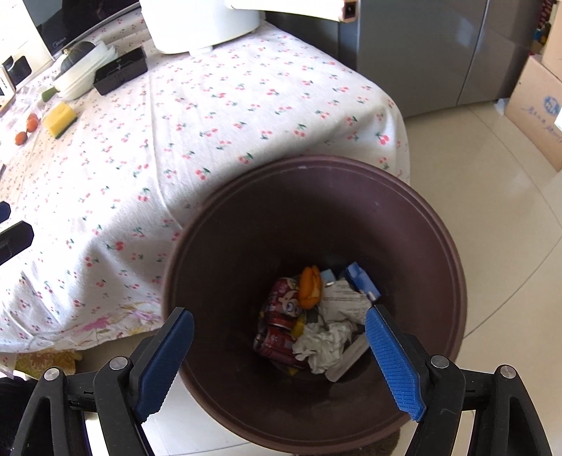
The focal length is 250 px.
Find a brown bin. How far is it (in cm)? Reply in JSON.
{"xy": [291, 214], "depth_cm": 28.9}
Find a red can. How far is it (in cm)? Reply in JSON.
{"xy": [281, 310], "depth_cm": 40.2}
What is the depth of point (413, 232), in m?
0.22
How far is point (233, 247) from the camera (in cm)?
27.6
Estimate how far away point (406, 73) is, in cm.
43.8
